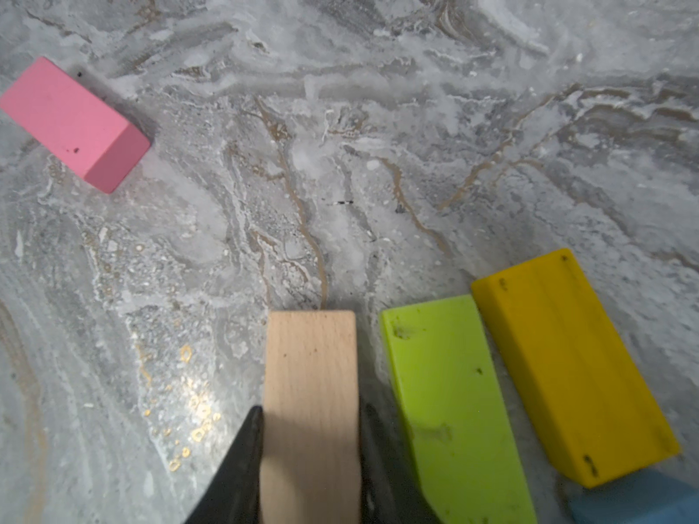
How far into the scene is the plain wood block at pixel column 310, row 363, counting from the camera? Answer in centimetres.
The camera is 9 centimetres from the plain wood block at pixel column 310, row 363.
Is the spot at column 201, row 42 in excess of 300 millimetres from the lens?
No
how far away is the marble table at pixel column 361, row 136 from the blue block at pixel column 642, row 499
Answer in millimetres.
Somewhere around 136 millimetres.
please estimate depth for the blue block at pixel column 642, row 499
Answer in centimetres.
9 centimetres or so.
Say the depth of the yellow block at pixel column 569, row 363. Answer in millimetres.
Roughly 97 millimetres from the viewpoint.
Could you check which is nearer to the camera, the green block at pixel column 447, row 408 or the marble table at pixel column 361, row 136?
The green block, by the look of it.
